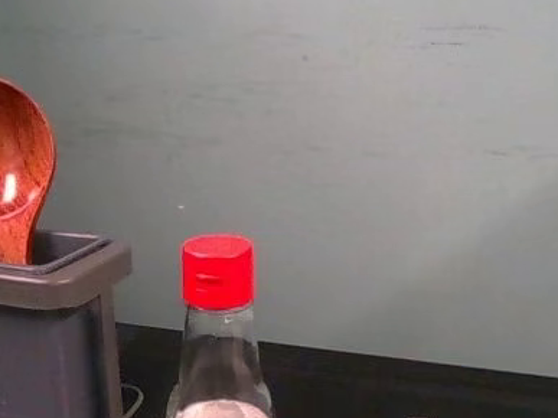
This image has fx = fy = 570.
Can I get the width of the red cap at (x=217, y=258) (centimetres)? 2.7 cm wide.
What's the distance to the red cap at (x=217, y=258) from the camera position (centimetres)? Depth: 21.4 cm.
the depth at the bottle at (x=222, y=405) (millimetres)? I'd say 237 mm.
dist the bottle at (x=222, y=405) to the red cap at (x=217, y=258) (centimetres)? It comes to 6.7 cm.
